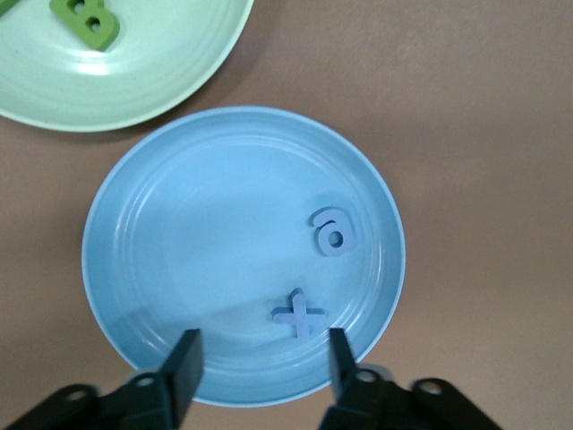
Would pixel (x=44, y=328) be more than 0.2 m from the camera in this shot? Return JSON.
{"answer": true}
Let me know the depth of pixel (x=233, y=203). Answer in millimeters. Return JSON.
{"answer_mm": 227}
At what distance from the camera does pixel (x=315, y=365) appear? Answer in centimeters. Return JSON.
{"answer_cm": 24.3}
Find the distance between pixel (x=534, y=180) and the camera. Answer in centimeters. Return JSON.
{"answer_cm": 24.7}
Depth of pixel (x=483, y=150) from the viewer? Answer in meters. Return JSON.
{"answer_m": 0.239}
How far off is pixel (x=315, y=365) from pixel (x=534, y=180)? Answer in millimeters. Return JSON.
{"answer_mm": 205}
